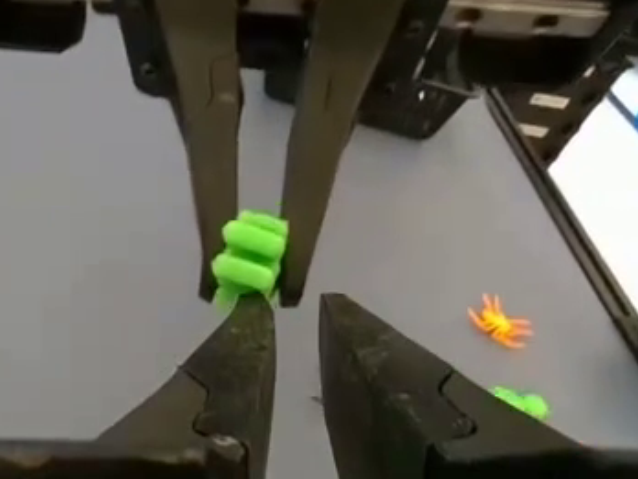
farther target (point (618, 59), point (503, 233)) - Point (618, 59)
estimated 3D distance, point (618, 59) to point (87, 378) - 0.677 m
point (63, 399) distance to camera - 0.234 m
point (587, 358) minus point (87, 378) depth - 0.108 m
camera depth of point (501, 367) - 0.325 m
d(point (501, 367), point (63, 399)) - 0.217 m
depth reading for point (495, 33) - 0.182 m
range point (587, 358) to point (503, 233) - 0.093 m
